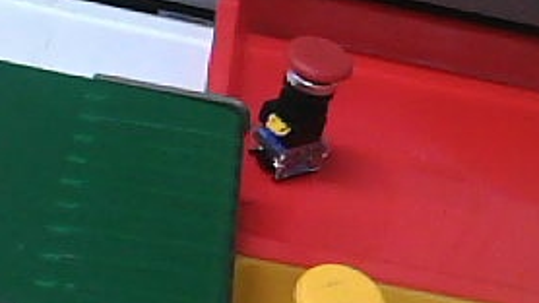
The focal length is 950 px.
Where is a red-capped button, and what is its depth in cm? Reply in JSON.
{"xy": [318, 61], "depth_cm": 50.2}
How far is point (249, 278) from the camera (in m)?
0.456
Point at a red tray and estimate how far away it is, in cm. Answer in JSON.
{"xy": [530, 173], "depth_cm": 58.8}
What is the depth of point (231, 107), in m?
0.469
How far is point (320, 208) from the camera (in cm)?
52.9
